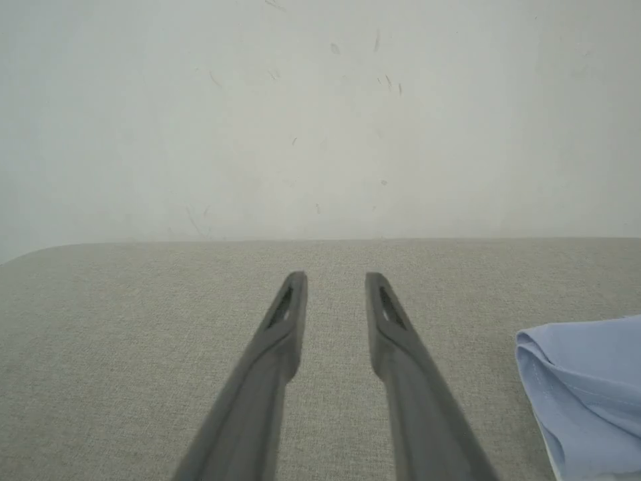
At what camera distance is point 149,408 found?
0.247 meters

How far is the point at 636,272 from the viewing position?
0.346 metres

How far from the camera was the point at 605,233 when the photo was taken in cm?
55.9

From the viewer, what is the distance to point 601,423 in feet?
0.568

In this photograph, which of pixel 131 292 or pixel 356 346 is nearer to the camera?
pixel 356 346

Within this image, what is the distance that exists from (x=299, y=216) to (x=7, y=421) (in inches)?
18.91

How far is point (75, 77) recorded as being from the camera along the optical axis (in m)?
0.568

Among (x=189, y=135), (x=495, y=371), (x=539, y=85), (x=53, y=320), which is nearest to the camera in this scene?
(x=495, y=371)

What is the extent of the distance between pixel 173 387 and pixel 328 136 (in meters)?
0.432

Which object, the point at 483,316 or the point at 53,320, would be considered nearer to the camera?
the point at 483,316

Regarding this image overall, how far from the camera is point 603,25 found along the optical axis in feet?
1.336

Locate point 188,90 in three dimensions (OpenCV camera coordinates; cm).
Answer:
(-21.8, -24.8, 54.9)

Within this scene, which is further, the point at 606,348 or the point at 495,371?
the point at 495,371

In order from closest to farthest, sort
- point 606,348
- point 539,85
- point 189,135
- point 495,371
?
point 606,348
point 495,371
point 539,85
point 189,135

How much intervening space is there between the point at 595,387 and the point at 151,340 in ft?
1.126

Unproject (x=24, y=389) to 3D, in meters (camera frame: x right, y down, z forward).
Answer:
(-0.247, 0.125, 0.275)

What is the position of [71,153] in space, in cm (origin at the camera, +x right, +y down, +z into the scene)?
(-48.9, -17.0, 65.3)

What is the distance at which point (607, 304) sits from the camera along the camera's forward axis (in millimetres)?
298

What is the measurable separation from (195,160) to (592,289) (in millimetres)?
627

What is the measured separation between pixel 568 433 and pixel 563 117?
48.5 cm

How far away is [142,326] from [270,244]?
201mm

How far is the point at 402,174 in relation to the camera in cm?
56.8

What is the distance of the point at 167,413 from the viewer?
241 millimetres
